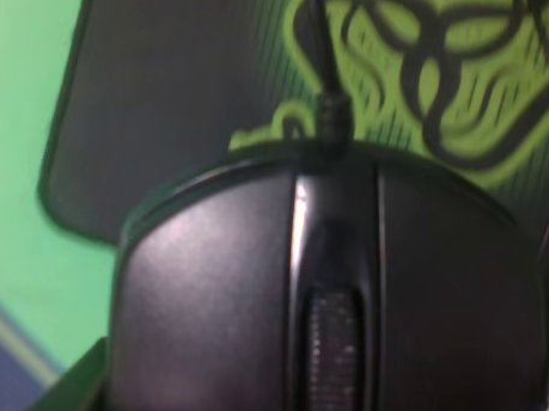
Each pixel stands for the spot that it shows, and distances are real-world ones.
point-to-point distance pixel 44,56–pixel 22,338	0.11 m
more distant of pixel 25,399 / pixel 22,338	pixel 22,338
pixel 547,251 depth	0.26 m
